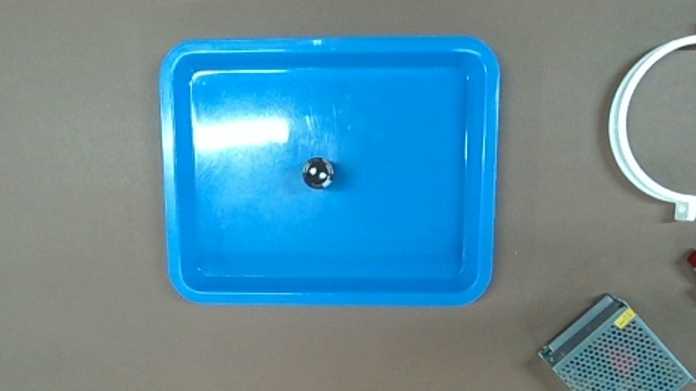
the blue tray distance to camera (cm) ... 61
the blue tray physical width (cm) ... 34
